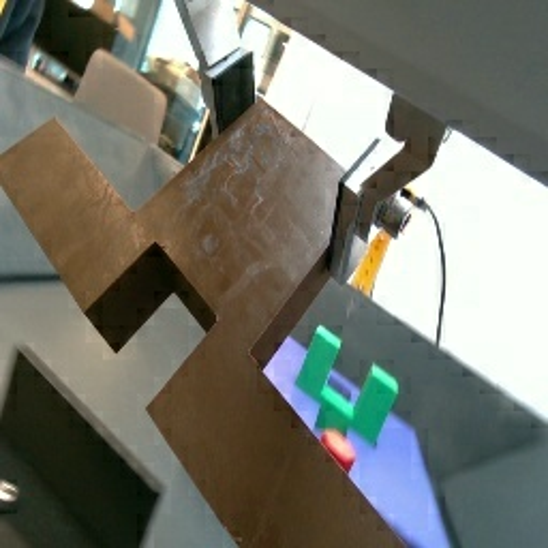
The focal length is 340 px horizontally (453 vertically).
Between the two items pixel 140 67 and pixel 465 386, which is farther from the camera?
pixel 140 67

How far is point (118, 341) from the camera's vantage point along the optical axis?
0.136m

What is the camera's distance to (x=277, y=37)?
2.090m

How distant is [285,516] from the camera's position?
9.0 cm

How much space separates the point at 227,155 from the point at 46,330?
28.4 centimetres

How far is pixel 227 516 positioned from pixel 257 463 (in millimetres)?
13

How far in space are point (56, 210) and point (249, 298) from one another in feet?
0.270

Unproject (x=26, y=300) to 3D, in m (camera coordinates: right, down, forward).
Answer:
(-0.252, 0.021, 0.345)

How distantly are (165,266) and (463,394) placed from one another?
0.559m

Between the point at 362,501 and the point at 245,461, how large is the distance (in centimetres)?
3.4

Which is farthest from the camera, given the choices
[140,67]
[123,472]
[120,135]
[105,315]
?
[140,67]

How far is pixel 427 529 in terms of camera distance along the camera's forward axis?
0.289 meters

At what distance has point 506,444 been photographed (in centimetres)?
51.2

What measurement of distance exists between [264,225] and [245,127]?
0.042 metres

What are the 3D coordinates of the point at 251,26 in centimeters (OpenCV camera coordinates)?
(-11.0, -123.3, 220.8)

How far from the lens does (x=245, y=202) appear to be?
0.432 ft

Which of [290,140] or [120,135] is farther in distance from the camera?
[120,135]

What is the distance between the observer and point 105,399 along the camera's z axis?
0.298 meters

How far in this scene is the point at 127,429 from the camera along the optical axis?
0.934 feet

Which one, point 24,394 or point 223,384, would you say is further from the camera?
point 24,394

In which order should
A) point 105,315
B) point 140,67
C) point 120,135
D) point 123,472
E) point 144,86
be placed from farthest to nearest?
point 140,67, point 144,86, point 120,135, point 123,472, point 105,315

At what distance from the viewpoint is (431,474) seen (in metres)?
0.531

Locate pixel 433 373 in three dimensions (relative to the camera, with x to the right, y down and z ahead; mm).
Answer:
(274, 124, 551)
